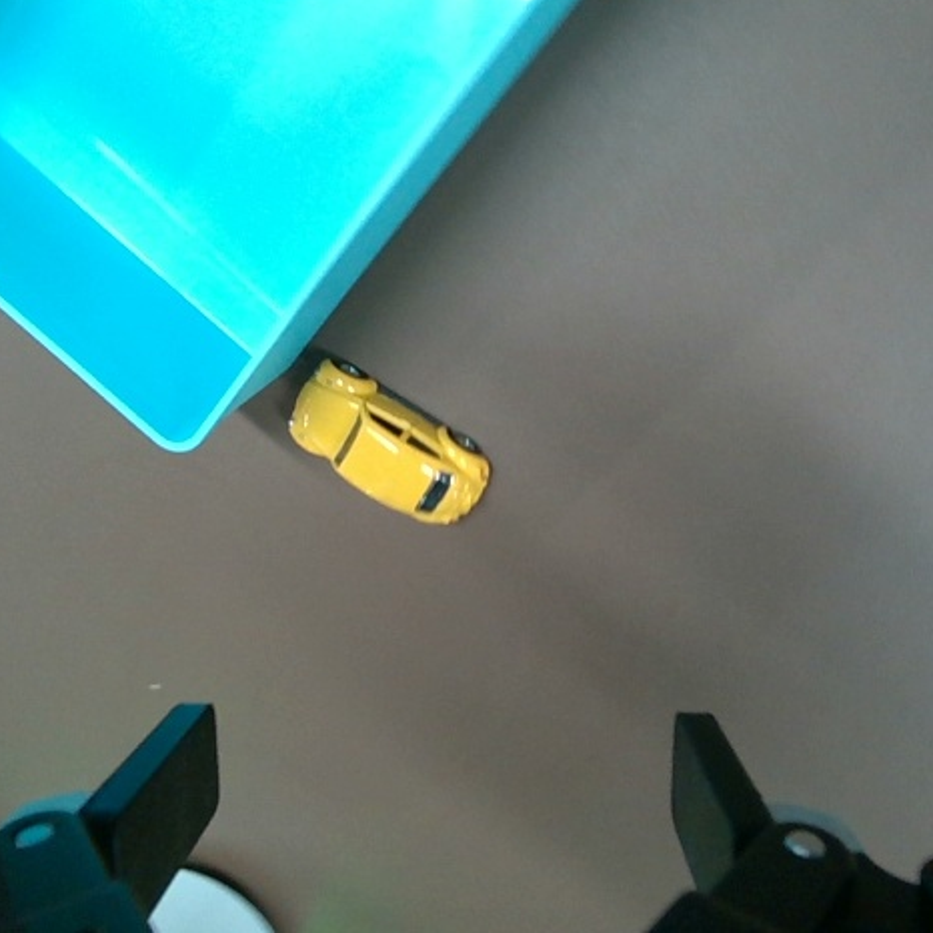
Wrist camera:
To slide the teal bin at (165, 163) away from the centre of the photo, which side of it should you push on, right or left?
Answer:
Right.
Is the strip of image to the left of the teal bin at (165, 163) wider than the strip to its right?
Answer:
No.
